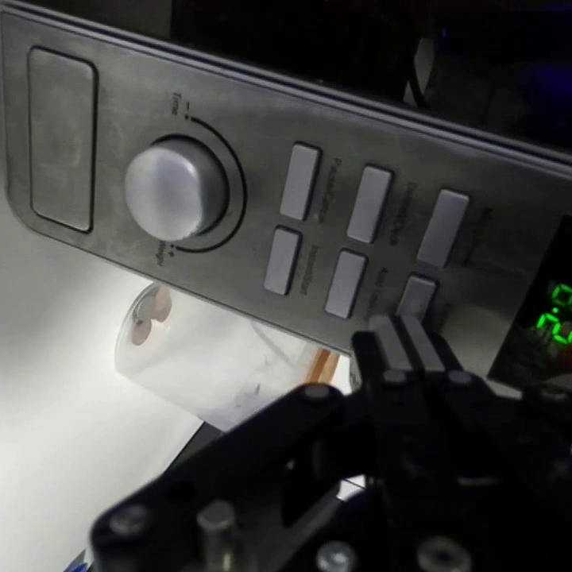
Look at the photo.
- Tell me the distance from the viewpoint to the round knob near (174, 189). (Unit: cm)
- about 18.4 cm
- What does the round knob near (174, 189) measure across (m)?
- about 0.034 m
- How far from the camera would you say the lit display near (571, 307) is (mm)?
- about 164 mm
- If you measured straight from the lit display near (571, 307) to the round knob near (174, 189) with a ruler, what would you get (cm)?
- about 12.3 cm
